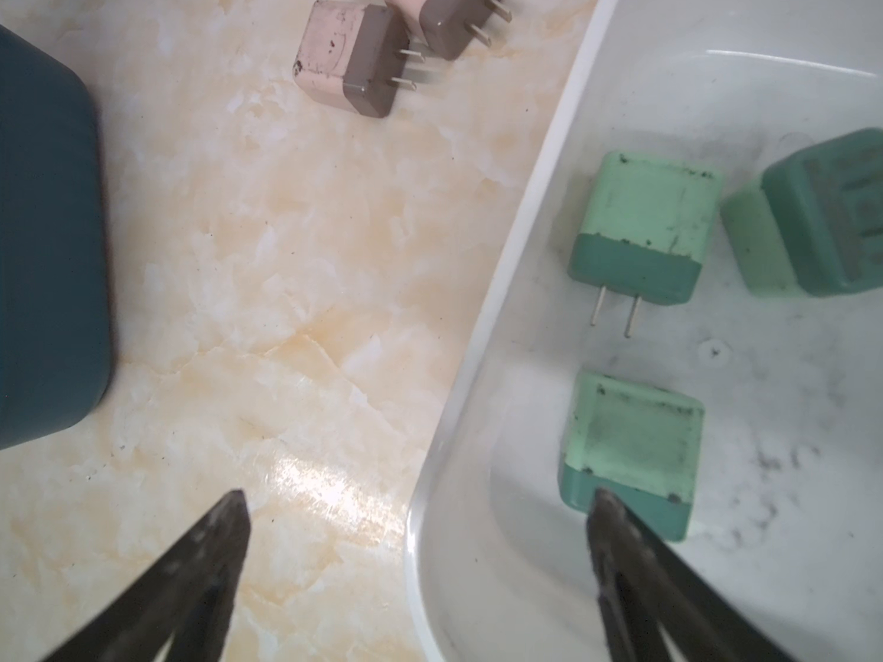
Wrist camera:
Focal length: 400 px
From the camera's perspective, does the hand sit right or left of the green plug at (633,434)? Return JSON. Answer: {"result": "left"}
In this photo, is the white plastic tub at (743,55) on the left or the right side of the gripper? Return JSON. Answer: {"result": "right"}
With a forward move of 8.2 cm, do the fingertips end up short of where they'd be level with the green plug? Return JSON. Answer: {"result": false}
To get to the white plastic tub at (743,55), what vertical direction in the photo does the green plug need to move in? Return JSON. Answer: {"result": "up"}
